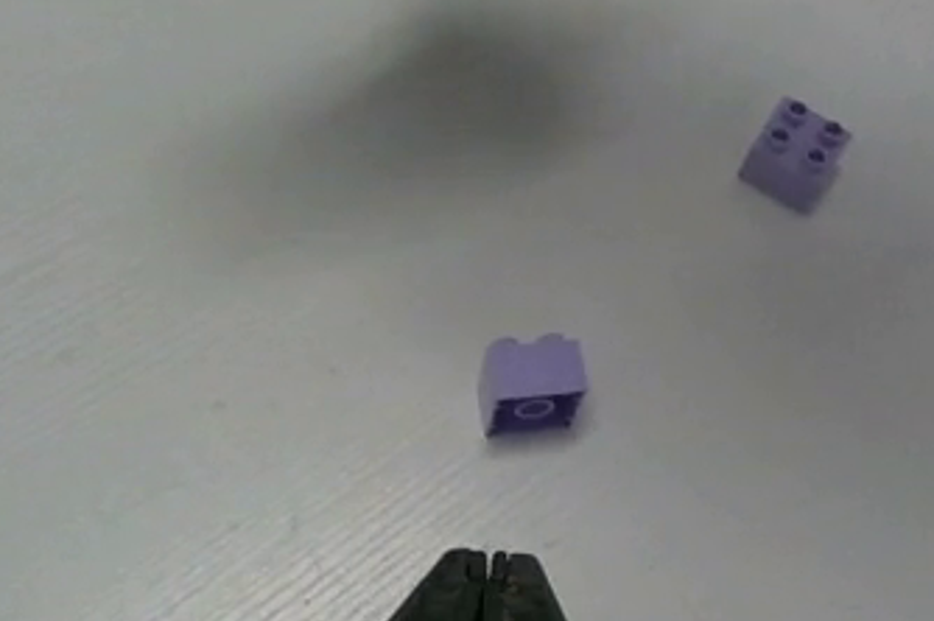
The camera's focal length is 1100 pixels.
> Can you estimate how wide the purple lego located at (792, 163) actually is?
3.3 centimetres
